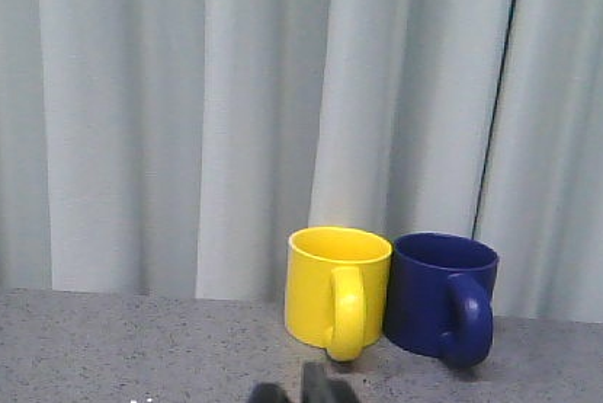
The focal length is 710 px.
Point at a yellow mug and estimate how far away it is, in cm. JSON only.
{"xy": [336, 265], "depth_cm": 57.2}
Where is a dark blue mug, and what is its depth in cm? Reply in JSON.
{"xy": [443, 275], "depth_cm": 57.0}
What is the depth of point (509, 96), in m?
0.604
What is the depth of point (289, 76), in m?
0.631
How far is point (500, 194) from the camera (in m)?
0.633
